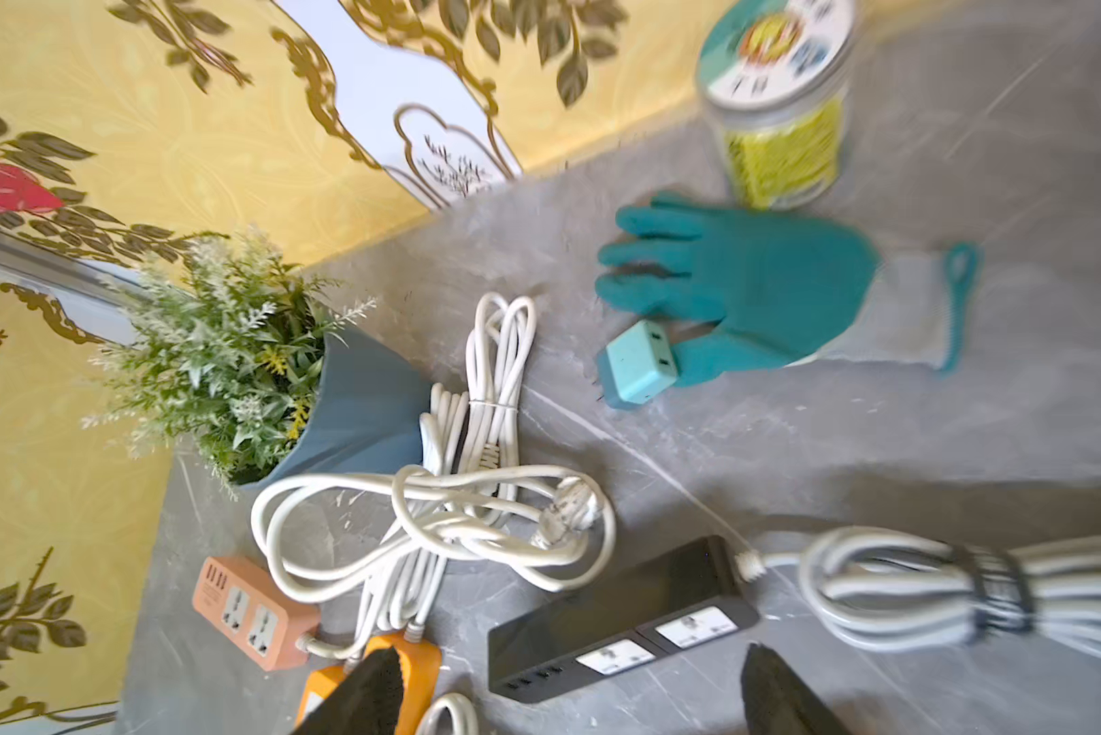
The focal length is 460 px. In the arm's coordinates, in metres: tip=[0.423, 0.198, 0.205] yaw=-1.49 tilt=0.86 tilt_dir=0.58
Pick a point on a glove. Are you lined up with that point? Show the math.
Glove: pixel (767, 282)
Going straight down, the gripper lands at: (715, 602)
Gap right in the picture ≈ 0.036 m
Gap up in the picture ≈ 0.170 m
Picture right, in the arm's axes = (cos(yaw), sin(yaw)) = (cos(-1.49), sin(-1.49)) = (0.081, -0.997)
Picture up, in the arm's axes = (-sin(yaw), cos(yaw)) = (0.997, 0.081)
Move = gap right · picture right + gap up · picture up = 0.036 · (0.081, -0.997) + 0.170 · (0.997, 0.081) = (0.172, -0.022) m
Target = tip + move = (0.423, 0.198) + (0.172, -0.022) = (0.595, 0.176) m
Distance to move = √(0.172² + (-0.022)²) = 0.173 m
Lined up (within 0.02 m)? 0.173 ≥ 0.02, so no
